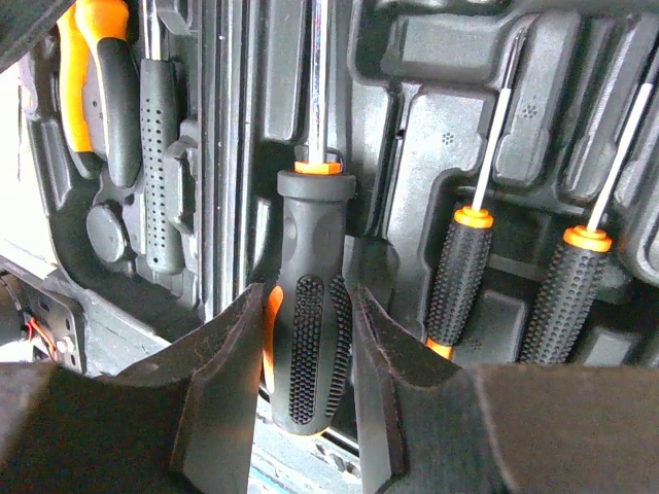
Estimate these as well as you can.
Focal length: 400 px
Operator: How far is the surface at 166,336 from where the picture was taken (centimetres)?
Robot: 21.1
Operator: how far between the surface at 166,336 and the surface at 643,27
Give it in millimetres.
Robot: 221
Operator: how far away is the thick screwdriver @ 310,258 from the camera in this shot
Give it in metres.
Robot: 0.124
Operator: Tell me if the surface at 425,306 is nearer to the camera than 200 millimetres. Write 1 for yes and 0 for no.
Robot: 1
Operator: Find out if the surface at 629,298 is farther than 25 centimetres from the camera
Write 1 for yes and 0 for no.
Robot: 0
